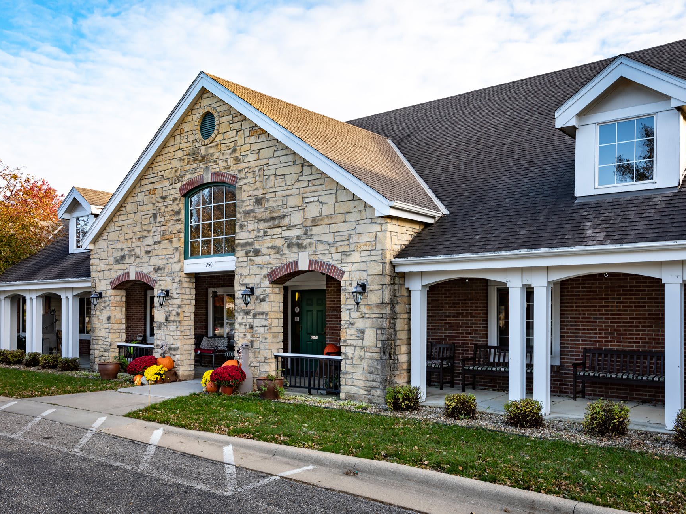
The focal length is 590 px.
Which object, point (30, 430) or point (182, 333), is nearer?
point (30, 430)

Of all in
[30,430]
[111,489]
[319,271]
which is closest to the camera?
[111,489]

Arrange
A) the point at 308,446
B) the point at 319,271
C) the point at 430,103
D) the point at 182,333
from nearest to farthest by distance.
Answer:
the point at 308,446 < the point at 319,271 < the point at 182,333 < the point at 430,103

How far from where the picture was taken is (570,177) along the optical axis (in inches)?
448

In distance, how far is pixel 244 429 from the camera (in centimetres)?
905

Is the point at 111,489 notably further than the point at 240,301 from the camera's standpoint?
No

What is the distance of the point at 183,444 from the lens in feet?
28.5

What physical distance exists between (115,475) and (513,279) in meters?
6.64

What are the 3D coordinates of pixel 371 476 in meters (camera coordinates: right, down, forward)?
(0.34, 2.57, 6.96)

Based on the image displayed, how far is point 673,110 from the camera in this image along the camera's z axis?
9.64m

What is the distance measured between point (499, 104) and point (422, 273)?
6.91 metres

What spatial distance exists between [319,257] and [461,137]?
5.49 metres

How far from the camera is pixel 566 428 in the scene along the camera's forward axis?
8885 mm

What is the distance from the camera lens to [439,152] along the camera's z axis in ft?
48.2

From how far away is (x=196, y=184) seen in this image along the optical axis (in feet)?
47.5

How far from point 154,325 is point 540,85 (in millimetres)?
11833

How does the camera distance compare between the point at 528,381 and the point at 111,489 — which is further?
the point at 528,381

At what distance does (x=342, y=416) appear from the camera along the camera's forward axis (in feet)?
32.4

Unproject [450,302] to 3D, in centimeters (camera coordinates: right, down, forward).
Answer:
(242, 103, 1337)

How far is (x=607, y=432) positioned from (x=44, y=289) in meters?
17.7

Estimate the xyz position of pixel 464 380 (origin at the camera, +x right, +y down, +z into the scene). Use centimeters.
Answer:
(264, 267, 1282)

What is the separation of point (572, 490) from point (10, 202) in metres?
27.7

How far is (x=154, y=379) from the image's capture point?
14.2m
